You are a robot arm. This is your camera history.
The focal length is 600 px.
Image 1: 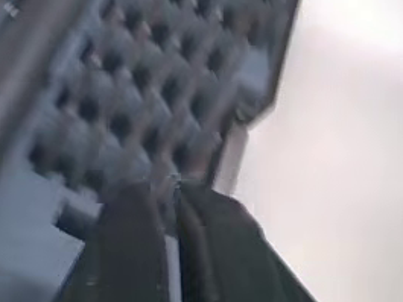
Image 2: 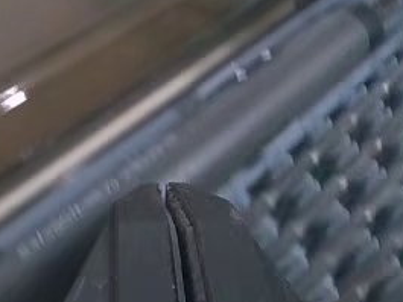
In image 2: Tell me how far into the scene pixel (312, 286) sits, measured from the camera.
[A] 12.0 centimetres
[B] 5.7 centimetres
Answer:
A
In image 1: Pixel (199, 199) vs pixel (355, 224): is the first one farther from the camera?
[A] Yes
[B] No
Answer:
B
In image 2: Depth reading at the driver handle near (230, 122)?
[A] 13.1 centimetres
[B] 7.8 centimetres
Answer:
A
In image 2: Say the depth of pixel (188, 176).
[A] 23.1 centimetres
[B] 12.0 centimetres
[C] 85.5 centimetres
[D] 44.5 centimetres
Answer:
B
